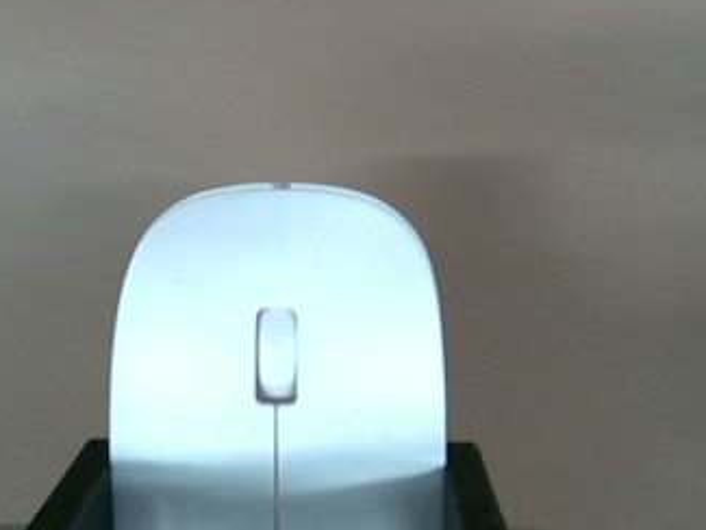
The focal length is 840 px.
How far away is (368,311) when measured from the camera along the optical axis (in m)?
0.15

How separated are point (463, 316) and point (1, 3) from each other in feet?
0.50

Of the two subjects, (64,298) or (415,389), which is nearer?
(415,389)

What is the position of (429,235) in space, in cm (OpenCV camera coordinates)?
(2.1, -0.8, 23.0)

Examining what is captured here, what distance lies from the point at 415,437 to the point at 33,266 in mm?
135

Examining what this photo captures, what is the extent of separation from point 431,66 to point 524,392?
0.305 feet

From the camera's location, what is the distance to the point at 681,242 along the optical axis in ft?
0.75

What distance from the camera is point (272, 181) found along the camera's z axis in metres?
0.23

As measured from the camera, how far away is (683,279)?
230 millimetres

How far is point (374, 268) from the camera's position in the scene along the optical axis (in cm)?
14.9

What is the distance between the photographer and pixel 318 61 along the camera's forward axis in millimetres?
222

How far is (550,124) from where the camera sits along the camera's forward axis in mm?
223

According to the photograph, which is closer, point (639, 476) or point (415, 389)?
point (415, 389)

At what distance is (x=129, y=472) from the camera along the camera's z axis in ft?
0.48

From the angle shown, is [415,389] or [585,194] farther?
[585,194]

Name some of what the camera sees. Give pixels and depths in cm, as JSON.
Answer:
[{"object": "white mouse", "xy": [276, 422], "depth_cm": 14.9}]

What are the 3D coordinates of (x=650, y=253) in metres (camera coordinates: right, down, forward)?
(0.080, -0.004, 0.229)

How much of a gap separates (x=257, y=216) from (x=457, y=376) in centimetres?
10.6
